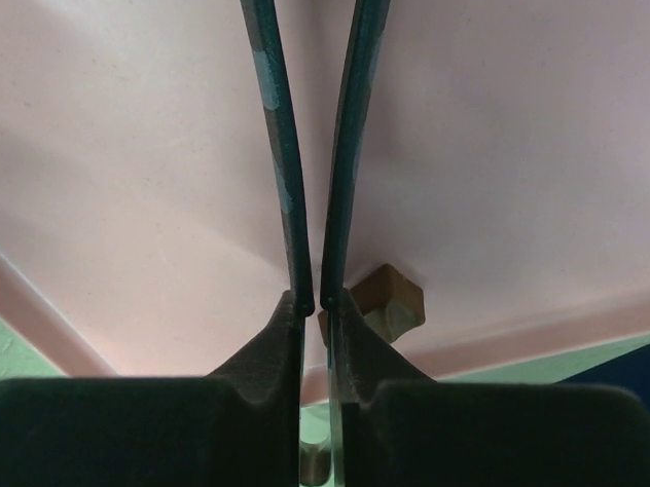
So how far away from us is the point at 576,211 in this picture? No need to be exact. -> Approximately 14 cm.
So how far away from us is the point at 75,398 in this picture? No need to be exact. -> Approximately 3 cm.
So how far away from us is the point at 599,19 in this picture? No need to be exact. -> Approximately 11 cm.
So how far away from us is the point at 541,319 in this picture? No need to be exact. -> Approximately 17 cm.
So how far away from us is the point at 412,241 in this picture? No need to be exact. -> Approximately 15 cm.
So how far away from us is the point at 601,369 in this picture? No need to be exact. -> Approximately 20 cm.
